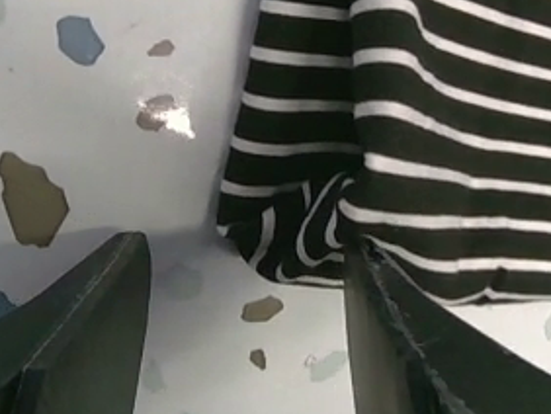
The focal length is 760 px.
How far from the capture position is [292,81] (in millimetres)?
153

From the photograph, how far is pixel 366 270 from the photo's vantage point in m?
0.122

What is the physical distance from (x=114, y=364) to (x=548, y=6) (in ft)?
0.412

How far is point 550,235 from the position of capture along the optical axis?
193mm

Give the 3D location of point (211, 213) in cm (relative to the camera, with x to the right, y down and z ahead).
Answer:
(-1.3, 0.1, 16.0)

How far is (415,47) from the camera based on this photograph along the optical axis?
0.143 metres

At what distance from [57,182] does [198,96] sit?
0.032 metres

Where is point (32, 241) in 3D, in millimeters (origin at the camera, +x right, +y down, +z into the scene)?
(-45, 6, 144)

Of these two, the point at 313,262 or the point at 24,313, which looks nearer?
the point at 24,313

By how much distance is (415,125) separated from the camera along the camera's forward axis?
0.147 m

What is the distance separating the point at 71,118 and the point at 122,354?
0.147ft

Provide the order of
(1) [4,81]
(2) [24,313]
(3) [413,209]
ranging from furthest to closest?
(3) [413,209]
(1) [4,81]
(2) [24,313]

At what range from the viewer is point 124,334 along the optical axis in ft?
0.403

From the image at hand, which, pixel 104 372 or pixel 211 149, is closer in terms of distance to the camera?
pixel 104 372

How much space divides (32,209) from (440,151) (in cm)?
8.1

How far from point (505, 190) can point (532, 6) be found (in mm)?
44

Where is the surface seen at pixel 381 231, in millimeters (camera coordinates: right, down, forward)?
(21, 5, 150)

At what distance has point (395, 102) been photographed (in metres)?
0.143

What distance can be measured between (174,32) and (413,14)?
0.046m

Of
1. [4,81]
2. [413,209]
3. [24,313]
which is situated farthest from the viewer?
[413,209]

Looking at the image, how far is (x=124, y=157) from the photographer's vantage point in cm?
14.7

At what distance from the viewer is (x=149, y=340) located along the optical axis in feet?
0.535
